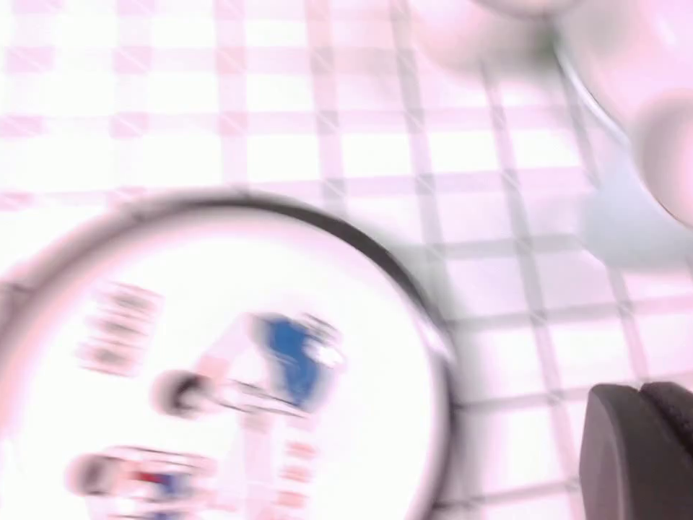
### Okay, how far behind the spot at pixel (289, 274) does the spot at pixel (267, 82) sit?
5.5 cm

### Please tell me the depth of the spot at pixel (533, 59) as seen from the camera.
38.7 cm

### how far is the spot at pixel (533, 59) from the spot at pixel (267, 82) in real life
16.0 cm

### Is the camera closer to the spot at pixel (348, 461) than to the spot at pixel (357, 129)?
yep

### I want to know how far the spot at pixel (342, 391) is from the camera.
28.1 cm

